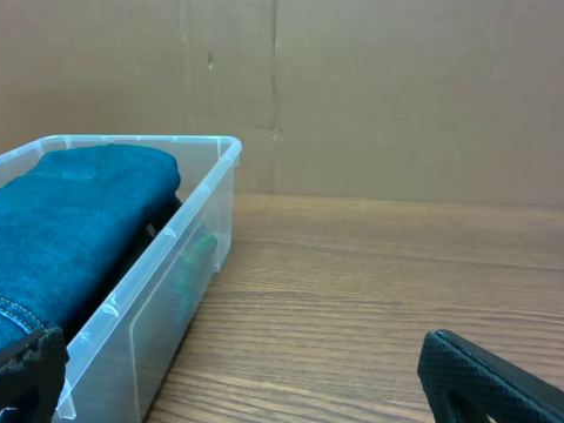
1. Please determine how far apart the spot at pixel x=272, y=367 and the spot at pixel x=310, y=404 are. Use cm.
Approximately 5 centimetres
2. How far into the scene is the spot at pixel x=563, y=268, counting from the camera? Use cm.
Approximately 46 centimetres
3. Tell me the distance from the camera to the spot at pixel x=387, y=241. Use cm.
Approximately 51 centimetres
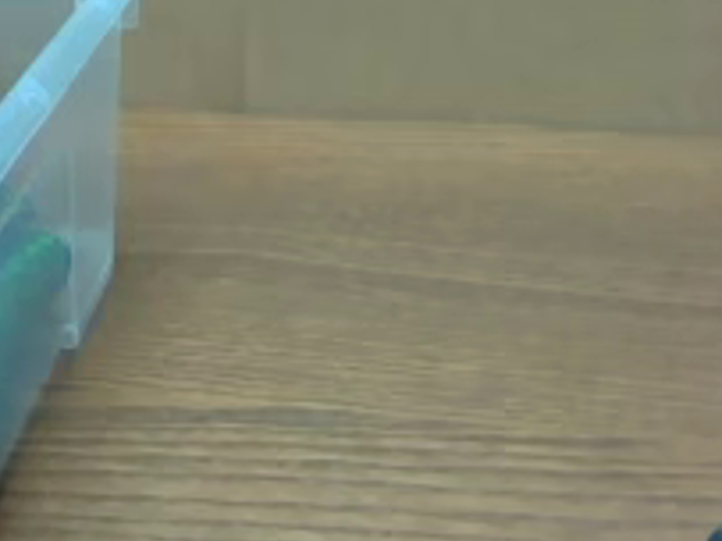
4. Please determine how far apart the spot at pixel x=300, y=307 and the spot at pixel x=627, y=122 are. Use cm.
Approximately 25 centimetres
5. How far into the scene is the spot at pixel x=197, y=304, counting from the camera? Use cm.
Approximately 47 centimetres
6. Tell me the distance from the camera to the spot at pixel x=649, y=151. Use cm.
Approximately 61 centimetres
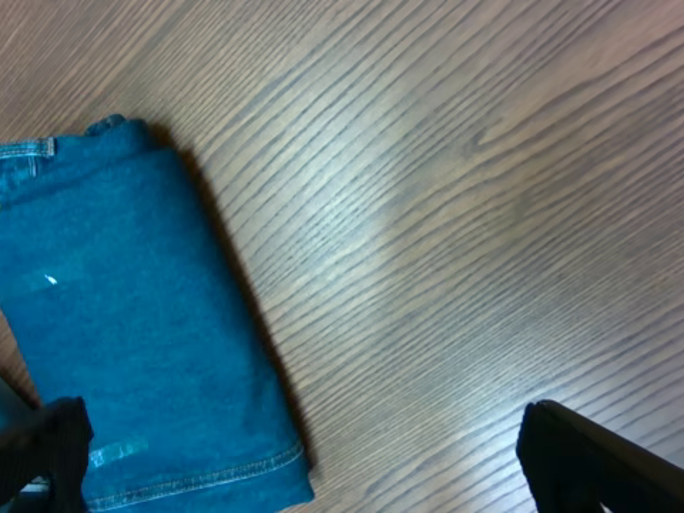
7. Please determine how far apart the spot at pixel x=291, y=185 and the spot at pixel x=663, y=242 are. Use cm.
Approximately 24 centimetres
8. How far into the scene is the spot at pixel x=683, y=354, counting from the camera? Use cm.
Approximately 32 centimetres
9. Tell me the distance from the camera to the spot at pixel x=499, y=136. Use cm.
Approximately 31 centimetres
